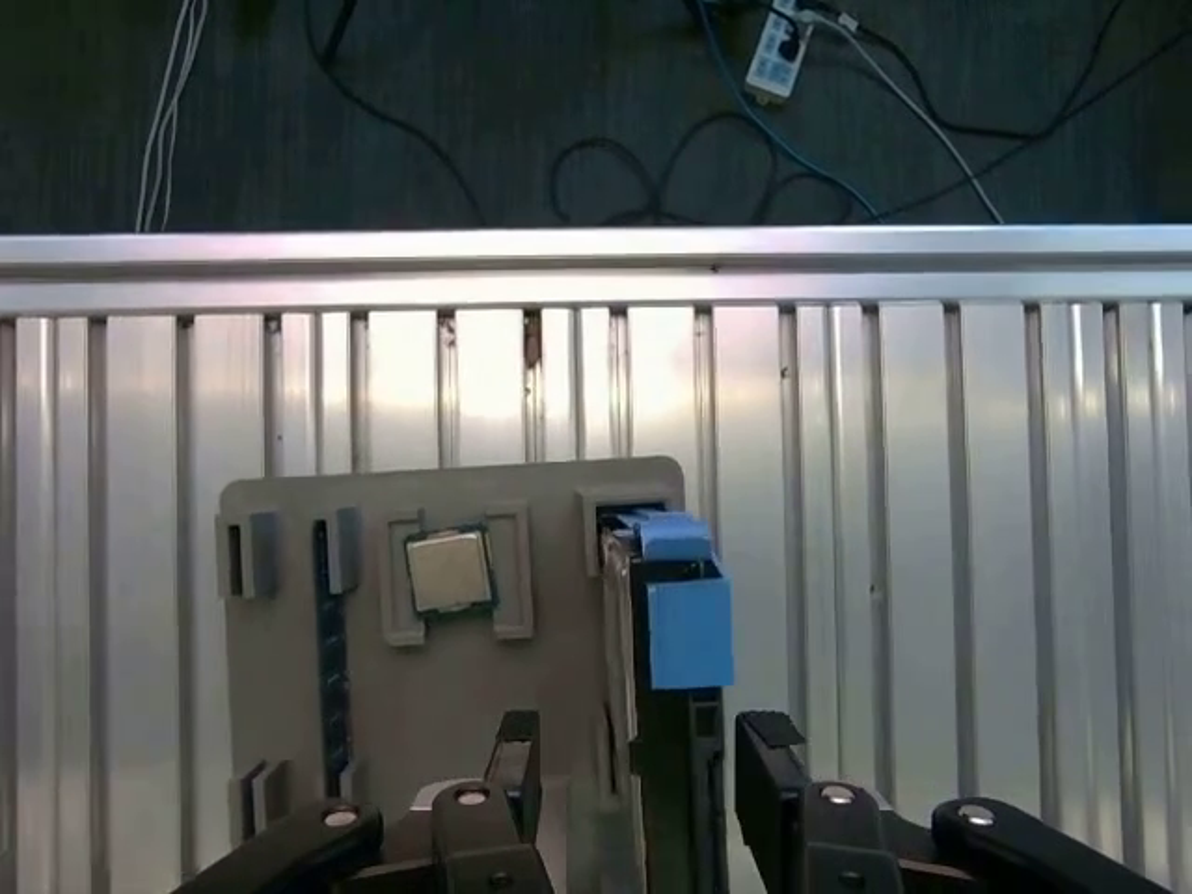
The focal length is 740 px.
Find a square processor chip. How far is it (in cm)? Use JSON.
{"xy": [449, 572], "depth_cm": 31.7}
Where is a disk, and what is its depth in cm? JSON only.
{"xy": [675, 643], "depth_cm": 18.0}
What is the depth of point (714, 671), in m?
0.18
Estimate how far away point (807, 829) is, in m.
0.10
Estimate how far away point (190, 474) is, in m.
0.34
